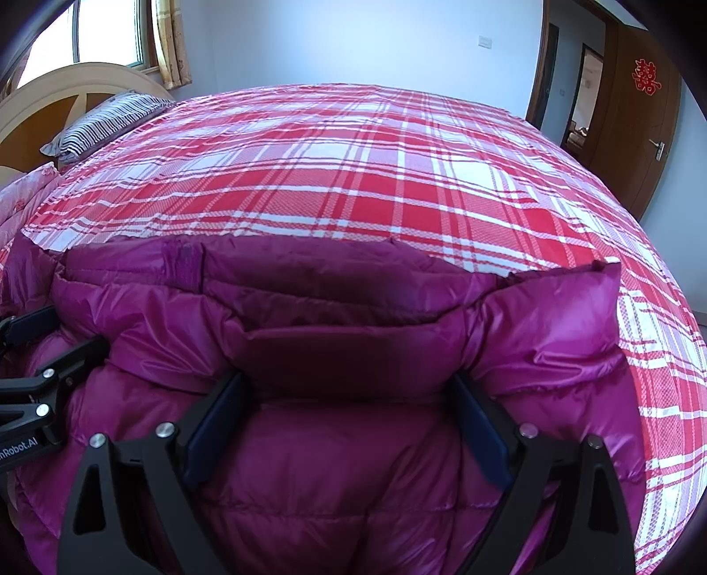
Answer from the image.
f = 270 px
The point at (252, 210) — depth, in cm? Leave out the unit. 20
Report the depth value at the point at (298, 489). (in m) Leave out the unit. 0.08
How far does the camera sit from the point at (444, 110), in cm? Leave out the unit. 53
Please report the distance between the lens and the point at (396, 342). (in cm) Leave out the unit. 10
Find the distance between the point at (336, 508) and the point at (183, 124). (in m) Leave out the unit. 0.79
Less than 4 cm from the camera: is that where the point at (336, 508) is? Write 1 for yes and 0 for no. 0
